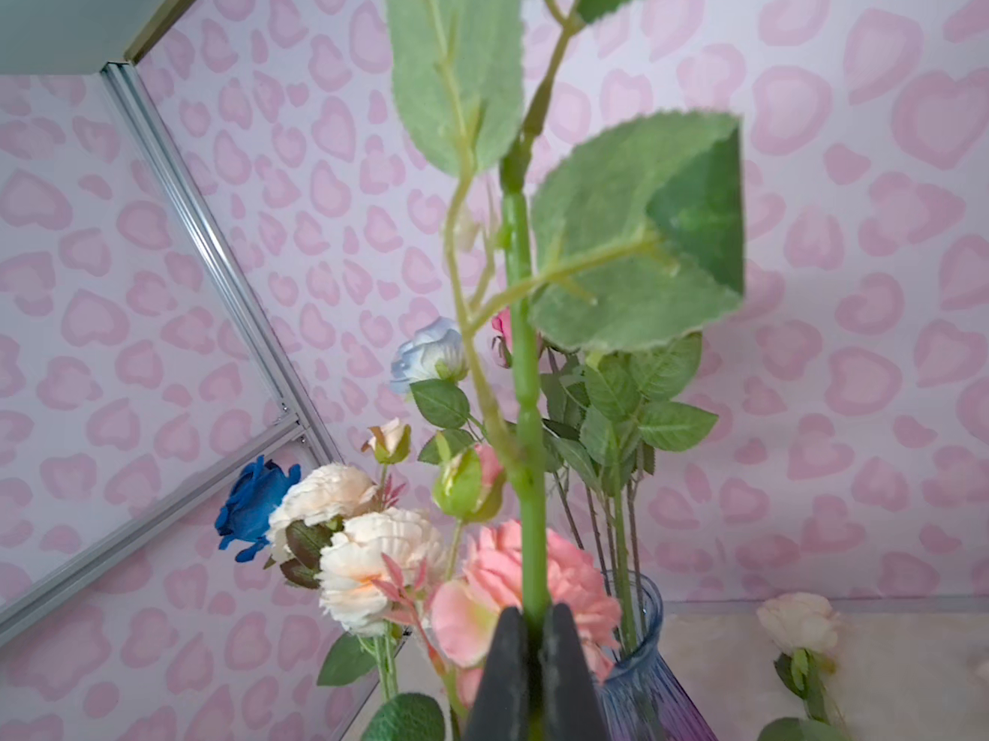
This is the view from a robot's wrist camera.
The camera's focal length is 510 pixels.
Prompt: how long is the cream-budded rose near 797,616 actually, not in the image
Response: 2.9 in

